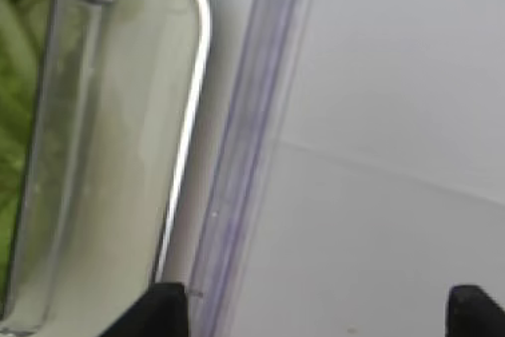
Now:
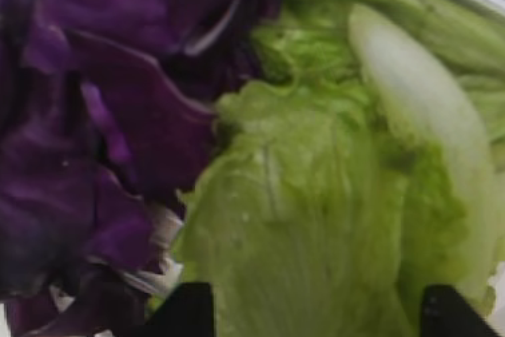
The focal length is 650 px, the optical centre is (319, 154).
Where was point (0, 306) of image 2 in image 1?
out of view
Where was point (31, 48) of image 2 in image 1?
out of view
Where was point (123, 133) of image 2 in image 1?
out of view
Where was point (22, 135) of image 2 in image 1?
out of view
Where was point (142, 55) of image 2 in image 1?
out of view
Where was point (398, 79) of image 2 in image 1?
out of view
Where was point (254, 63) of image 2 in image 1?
out of view
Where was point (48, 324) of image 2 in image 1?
out of view
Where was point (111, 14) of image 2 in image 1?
out of view
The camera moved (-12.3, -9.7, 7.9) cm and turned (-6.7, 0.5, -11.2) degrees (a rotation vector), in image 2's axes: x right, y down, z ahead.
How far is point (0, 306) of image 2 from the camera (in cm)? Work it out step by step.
In image 1: out of view, so can't triangulate
Depth by eye ≈ 18.4 cm
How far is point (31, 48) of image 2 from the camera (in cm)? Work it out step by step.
In image 1: out of view, so can't triangulate
Depth by eye ≈ 13.3 cm
